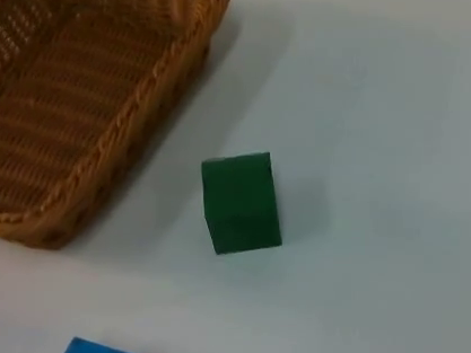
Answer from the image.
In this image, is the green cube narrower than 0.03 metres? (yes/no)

no

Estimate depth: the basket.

0.59 metres

